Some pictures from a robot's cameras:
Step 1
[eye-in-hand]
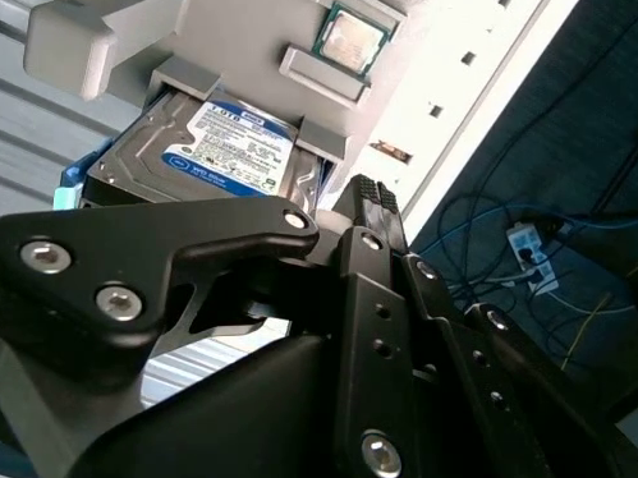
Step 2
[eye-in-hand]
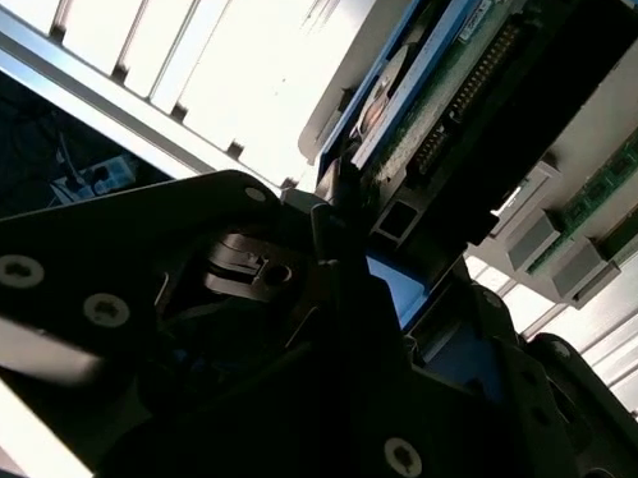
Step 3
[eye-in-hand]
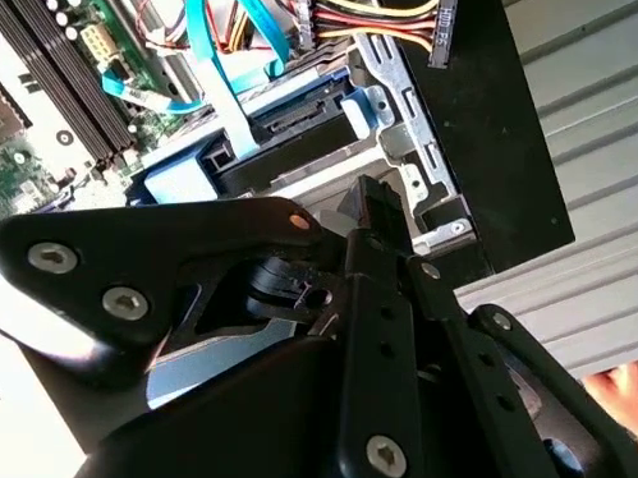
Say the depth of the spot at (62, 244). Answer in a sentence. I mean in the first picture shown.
Looking through the camera, the spot at (62, 244) is about 3.1 in away.
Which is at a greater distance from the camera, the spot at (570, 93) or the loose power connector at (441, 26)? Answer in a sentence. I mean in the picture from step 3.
Seen from the camera, of the spot at (570, 93) and the loose power connector at (441, 26) the further one is the spot at (570, 93).
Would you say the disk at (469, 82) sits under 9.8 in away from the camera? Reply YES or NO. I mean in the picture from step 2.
YES
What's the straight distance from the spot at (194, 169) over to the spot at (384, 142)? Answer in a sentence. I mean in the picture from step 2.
The vector from the spot at (194, 169) to the spot at (384, 142) has a length of 8.2 in.
